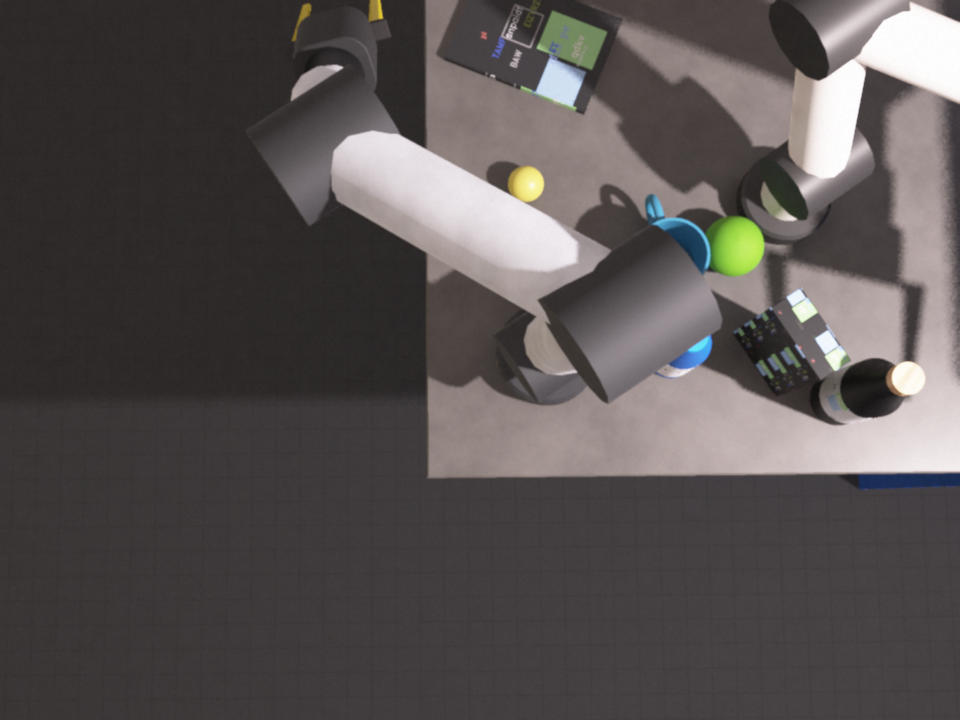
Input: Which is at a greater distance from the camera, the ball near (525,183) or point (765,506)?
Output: point (765,506)
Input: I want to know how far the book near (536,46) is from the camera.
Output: approximately 1.42 m
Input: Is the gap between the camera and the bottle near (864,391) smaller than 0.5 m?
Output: no
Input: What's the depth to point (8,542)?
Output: approximately 2.29 m
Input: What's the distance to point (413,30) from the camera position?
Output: approximately 2.41 m
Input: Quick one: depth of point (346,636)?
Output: approximately 2.28 m
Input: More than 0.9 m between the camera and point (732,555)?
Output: yes
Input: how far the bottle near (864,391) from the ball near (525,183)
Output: approximately 0.43 m
